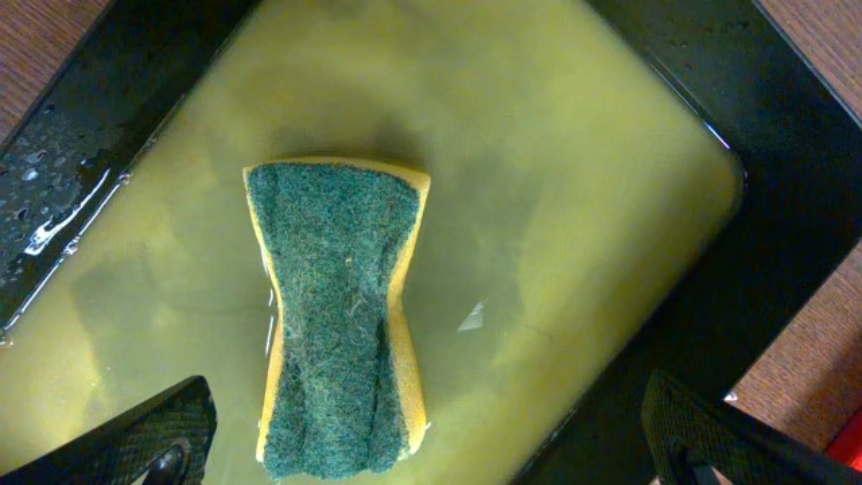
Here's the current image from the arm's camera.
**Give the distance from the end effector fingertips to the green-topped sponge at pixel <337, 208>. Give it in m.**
0.05 m

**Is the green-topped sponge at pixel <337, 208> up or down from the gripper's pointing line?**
up

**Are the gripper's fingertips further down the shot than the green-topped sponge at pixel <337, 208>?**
yes

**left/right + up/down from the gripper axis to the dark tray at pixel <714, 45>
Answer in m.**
right by 0.09 m / up by 0.07 m

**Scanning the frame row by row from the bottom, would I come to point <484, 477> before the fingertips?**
yes

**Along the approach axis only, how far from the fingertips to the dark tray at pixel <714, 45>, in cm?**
7 cm

